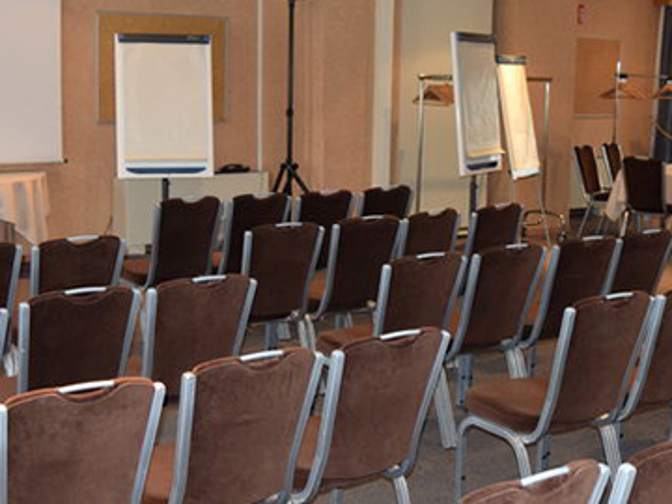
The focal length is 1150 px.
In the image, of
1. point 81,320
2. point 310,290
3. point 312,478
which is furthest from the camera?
point 310,290

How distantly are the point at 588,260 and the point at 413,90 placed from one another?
678 centimetres

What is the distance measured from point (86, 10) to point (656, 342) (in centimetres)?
766

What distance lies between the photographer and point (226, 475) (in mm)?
3403

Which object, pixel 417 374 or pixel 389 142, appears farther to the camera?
pixel 389 142

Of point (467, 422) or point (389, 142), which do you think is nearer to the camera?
point (467, 422)

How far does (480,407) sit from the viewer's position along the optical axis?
448 cm

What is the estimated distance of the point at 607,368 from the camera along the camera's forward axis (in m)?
4.26

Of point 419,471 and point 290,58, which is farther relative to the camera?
point 290,58

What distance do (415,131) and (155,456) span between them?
8.76 metres

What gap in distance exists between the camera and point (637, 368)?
4617 mm

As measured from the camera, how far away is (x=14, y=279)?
5367mm

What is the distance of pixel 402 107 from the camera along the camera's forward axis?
12019 mm

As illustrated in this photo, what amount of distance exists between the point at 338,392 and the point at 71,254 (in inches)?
97.5

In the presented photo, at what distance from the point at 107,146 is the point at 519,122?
401cm

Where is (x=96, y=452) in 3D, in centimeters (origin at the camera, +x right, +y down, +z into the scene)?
(-63, 53, 313)

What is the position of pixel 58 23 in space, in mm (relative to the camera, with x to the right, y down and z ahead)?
(-2448, -2033, 10411)

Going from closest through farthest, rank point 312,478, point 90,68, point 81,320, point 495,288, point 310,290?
point 312,478
point 81,320
point 495,288
point 310,290
point 90,68

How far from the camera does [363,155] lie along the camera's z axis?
460 inches

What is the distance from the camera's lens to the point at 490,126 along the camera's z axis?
908 cm

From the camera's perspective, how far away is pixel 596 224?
1334 cm

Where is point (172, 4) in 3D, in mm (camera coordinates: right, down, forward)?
(-1548, -2362, 11089)

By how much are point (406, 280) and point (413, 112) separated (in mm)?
7330
